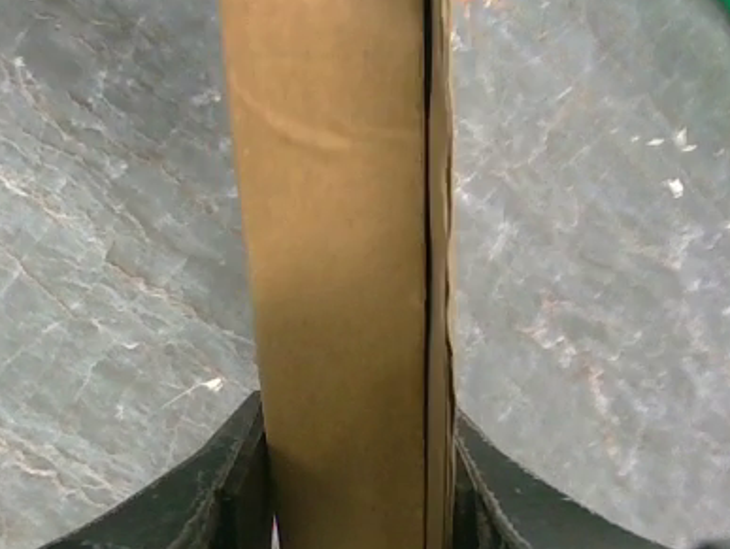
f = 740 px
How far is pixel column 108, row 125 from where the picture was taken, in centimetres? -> 23.2cm
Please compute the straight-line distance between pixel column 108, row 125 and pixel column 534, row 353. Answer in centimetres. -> 17.8cm
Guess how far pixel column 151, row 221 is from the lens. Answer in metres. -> 0.233m
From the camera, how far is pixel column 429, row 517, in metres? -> 0.098m
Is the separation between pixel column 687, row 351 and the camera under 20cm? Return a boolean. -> false
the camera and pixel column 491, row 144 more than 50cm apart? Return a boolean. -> false
